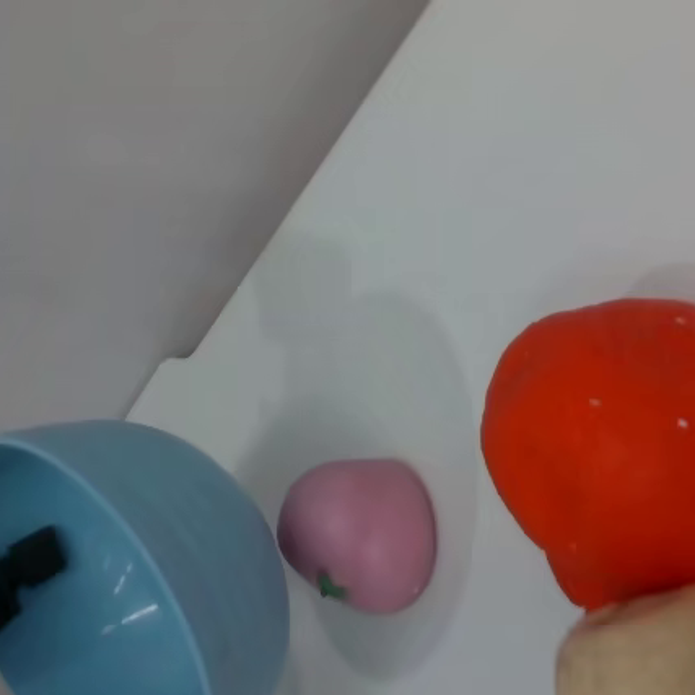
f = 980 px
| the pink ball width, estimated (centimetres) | 6.4 |
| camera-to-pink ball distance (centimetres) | 36.4 |
